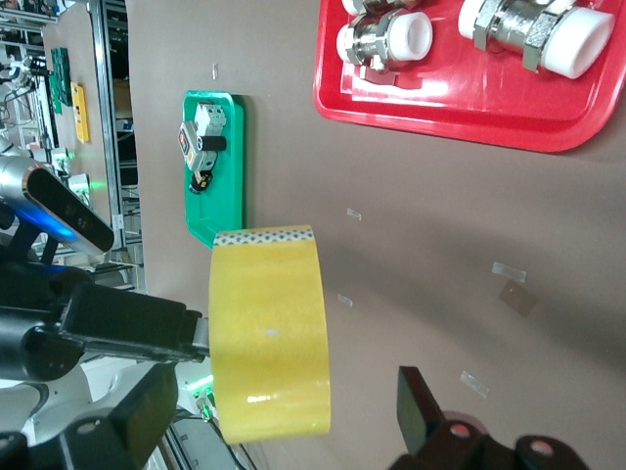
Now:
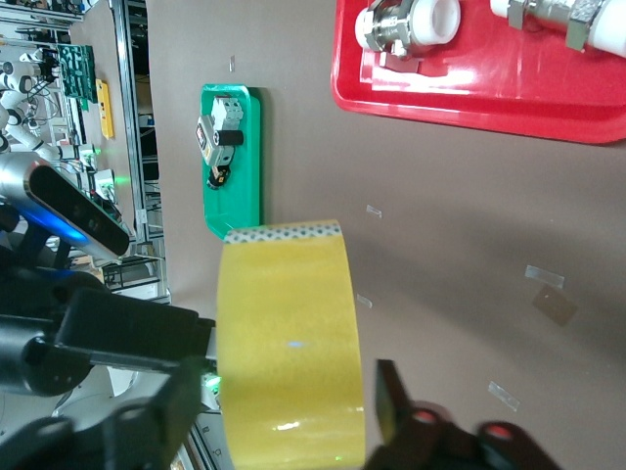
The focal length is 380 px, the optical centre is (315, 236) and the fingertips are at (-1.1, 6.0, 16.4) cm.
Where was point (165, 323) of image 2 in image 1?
[157, 314]
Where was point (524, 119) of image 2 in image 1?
[490, 130]
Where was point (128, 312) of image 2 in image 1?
[124, 304]
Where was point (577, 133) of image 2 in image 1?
[535, 143]
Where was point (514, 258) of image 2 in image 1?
[482, 256]
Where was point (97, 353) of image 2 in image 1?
[95, 341]
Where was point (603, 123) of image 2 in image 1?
[557, 135]
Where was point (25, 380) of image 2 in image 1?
[24, 365]
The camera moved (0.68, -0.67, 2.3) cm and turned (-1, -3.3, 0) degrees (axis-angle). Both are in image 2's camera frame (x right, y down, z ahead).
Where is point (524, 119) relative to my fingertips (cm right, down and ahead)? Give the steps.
Same point in image 1: (490, 130)
Lens distortion: small
Without the rotation = (490, 130) rotated by (1, 3.3, 0) degrees = (518, 120)
Shift in x = 518 - 524 = -6 px, too small to triangulate
Depth: about 29.2 cm
Right of the camera: about 16.3 cm
Down from the camera: about -9.1 cm
From the fingertips = (right, down, depth) - fingertips = (16.3, -9.1, 29.2) - (-1.1, 6.0, 16.4) = (17.4, -15.1, 12.8) cm
Between the fingers? no
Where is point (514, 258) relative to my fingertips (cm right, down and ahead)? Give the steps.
Same point in image 1: (482, 256)
Lens distortion: small
Without the rotation = (482, 256) rotated by (1, 3.3, 0) degrees = (509, 250)
Shift in y = 250 - 258 = -8 px, too small to triangulate
Depth: about 33.9 cm
Right of the camera: about 17.9 cm
Down from the camera: about 2.0 cm
From the fingertips = (right, down, depth) - fingertips = (17.9, 2.0, 33.9) - (-1.1, 6.0, 16.4) = (19.0, -4.0, 17.5) cm
Between the fingers? no
